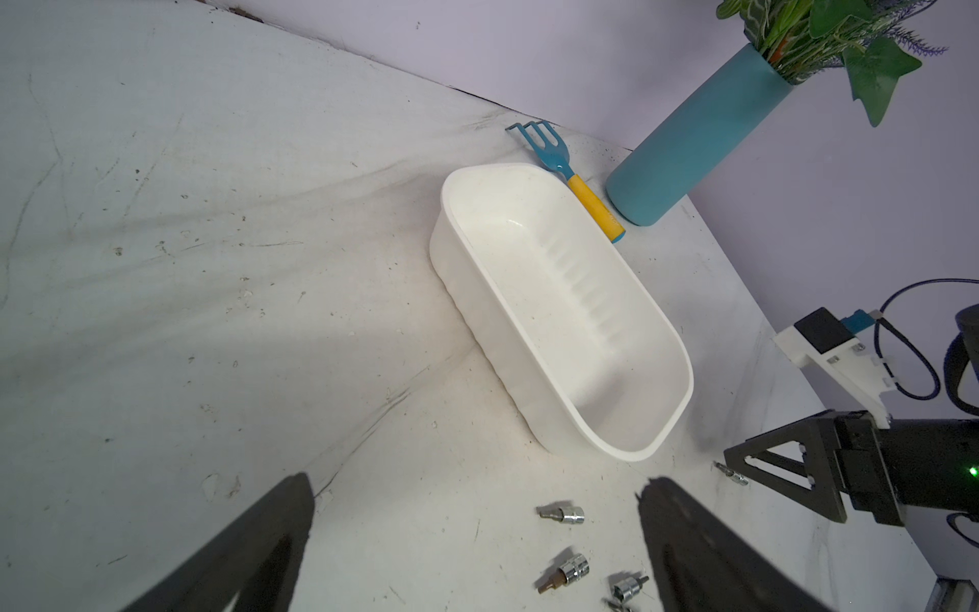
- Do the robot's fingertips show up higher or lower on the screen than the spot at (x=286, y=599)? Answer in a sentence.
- The robot's fingertips are higher in the picture.
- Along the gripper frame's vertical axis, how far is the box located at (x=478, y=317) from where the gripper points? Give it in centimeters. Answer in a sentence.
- Move the gripper 4.3 cm down.
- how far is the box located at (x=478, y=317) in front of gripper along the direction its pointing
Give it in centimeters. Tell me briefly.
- Around 17.1 cm forward.
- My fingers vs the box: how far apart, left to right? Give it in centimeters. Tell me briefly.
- 0.3 cm left to line up with the box.
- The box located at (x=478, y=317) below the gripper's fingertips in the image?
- No.
